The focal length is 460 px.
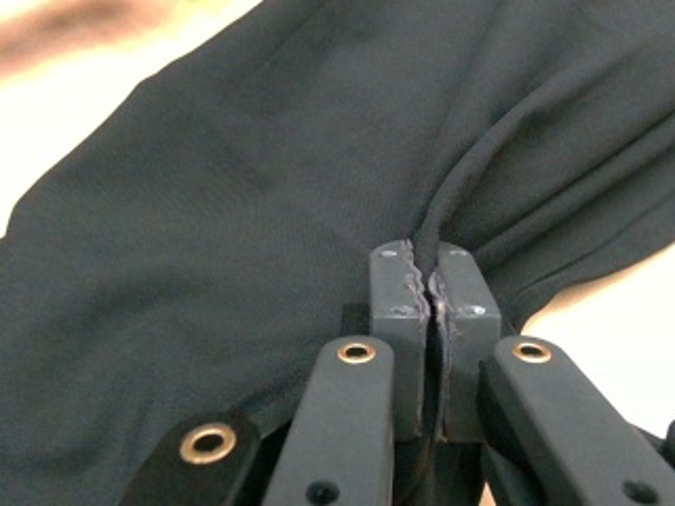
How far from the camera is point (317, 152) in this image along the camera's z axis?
168 millimetres

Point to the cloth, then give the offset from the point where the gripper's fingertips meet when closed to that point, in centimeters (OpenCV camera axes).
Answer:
[252, 178], offset (-5.0, -3.4, 5.9)

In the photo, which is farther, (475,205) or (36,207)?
(36,207)

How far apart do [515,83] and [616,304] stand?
0.081 metres

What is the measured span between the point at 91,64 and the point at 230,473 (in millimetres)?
218

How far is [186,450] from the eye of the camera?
0.190ft

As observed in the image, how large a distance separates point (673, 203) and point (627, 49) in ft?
0.185

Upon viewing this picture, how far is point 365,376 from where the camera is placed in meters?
0.066

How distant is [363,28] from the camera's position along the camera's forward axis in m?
0.182

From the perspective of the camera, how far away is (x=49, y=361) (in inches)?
5.78

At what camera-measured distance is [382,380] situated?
0.065 metres

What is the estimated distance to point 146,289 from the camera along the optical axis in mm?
154

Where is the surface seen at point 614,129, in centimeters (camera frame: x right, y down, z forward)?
(8.1, -3.6, 12.6)

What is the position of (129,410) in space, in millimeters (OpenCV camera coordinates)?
(-56, 43, 130)

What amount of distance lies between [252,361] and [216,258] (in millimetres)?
43

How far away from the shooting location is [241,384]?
4.91 inches
